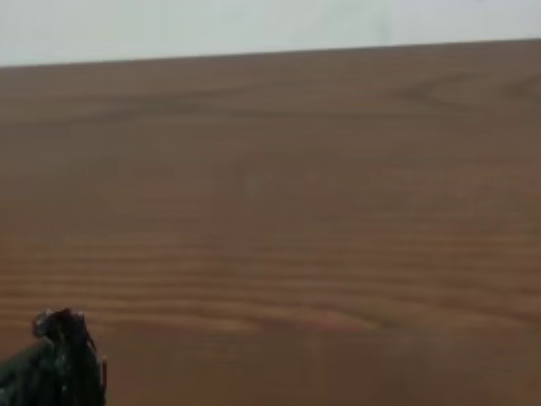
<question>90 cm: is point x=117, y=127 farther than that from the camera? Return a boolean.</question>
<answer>False</answer>
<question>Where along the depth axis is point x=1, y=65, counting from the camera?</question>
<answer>Roughly 71.7 cm</answer>
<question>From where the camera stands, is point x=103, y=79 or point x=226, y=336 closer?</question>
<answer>Point x=226, y=336</answer>
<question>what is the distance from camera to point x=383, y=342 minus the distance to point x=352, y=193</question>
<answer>Roughly -10.5 cm</answer>
